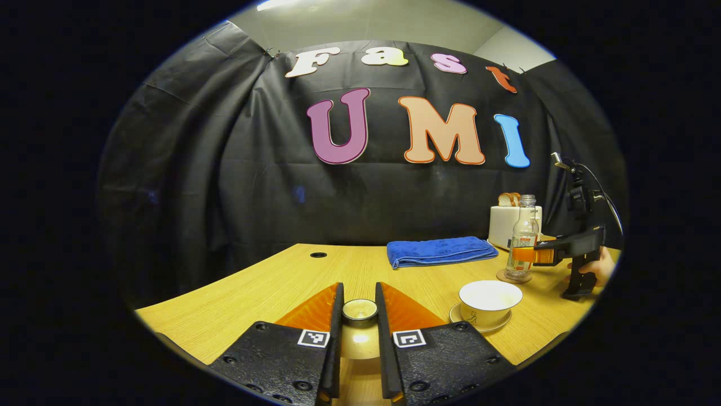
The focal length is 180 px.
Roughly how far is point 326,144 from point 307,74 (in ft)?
1.657

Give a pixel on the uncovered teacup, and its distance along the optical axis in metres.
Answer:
(489, 304), 0.128 metres

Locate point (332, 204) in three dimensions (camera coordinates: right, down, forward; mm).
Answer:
(-105, -2, 681)

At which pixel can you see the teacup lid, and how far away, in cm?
[360,311], 9.3 cm

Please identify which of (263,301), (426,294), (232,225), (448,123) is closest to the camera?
(263,301)

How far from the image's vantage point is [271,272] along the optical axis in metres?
0.371

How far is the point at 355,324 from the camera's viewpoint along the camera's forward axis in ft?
0.276

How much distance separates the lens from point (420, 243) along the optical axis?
0.590m

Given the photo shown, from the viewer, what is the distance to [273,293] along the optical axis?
268 mm

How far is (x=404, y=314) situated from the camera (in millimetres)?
84

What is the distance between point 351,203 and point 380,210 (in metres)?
0.113

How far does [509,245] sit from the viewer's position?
1.312 feet

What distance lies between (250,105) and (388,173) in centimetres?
66.6

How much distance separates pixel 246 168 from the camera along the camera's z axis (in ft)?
1.838

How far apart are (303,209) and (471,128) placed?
77.9 centimetres

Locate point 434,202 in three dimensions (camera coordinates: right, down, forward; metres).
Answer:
(0.272, -0.011, 0.619)

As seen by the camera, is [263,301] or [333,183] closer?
[263,301]

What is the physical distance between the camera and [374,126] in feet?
2.071

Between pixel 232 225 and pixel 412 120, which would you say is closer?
pixel 232 225
